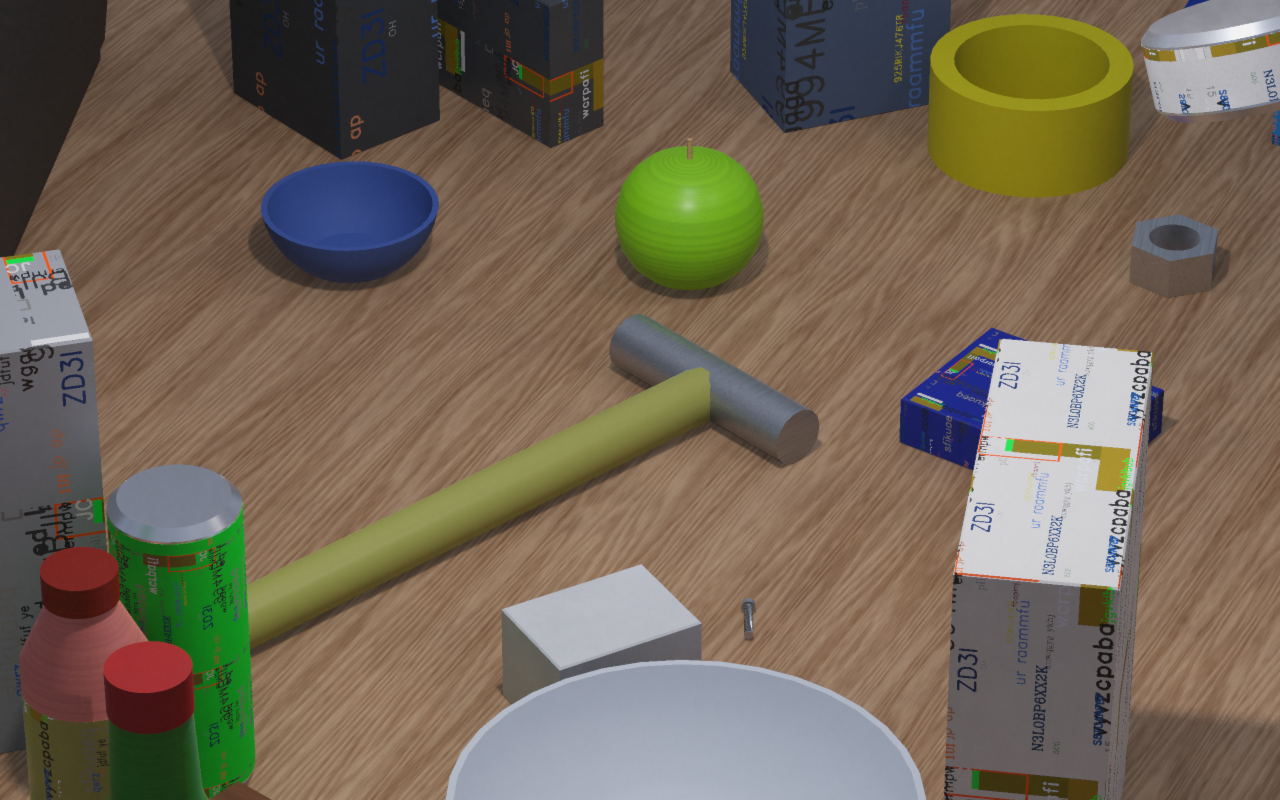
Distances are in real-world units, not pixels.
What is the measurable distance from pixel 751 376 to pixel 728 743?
27.3 cm

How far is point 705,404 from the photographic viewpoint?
2.192 meters

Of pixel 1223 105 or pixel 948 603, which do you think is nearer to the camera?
pixel 1223 105

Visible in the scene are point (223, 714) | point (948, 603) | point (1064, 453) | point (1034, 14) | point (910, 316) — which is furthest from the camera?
point (1034, 14)

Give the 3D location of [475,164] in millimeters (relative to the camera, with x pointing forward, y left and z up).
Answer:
(2409, 81, 116)

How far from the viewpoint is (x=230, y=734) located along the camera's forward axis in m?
1.956

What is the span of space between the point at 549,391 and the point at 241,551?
0.335m

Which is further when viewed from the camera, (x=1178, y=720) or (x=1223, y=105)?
(x=1178, y=720)

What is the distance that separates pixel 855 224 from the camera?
2.360 meters

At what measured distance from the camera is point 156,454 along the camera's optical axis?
218.8 centimetres

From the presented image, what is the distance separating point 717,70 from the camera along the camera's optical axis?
2.490m

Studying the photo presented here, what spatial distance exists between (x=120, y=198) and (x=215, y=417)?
0.676 ft

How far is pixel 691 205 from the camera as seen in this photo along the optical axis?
226.7 cm

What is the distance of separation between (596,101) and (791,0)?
0.112 m

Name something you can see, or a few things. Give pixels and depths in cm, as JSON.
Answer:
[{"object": "box", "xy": [1049, 577], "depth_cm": 176.1}, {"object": "bottle", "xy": [72, 674], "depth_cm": 187.6}]

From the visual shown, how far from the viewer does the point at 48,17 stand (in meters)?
2.317

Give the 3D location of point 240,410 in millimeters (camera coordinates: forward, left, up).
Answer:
(2219, 181, -5)

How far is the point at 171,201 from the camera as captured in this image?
237.8cm
